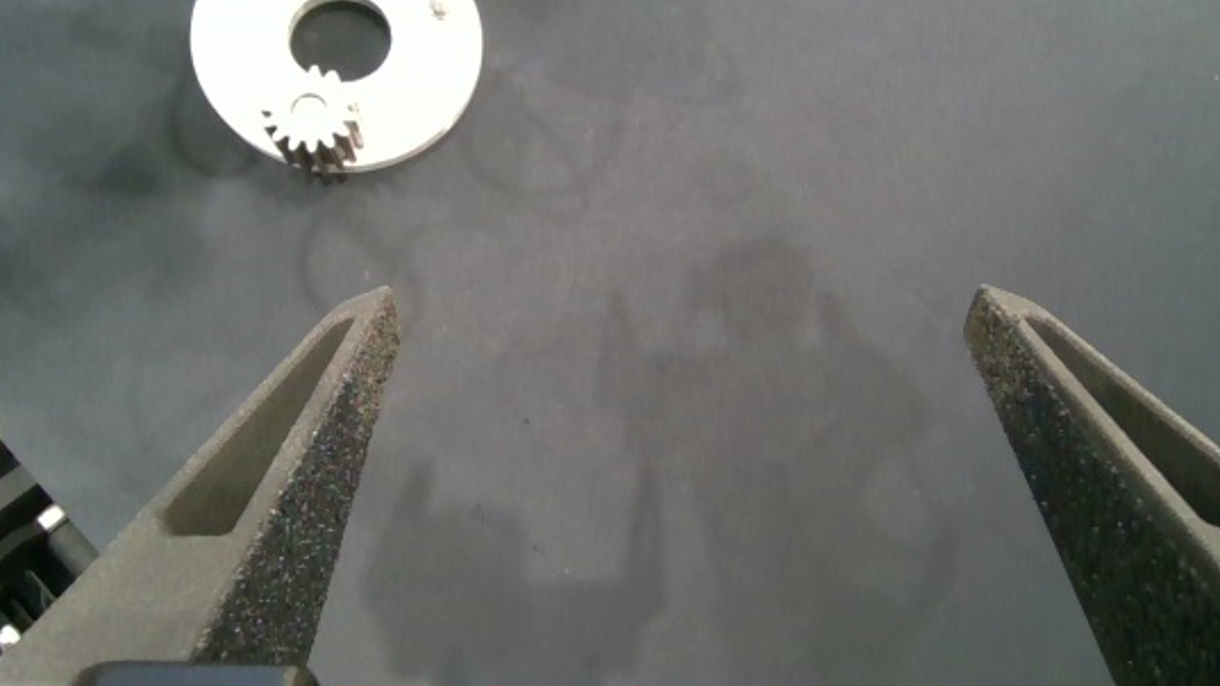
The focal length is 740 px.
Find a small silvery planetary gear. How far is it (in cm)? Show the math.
Location: (314, 128)
Edges: (291, 96), (352, 160)
Size in pixels = √((352 − 291)² + (160 − 96)²) = 88 px
Physical size ≈ 4.2 cm
Distance = focal length × physical size / size in pixels = 740 × 4.2 / 88 = 35.3 cm
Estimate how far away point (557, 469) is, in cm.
34.8
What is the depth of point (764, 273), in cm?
38.2
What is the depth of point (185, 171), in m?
0.35
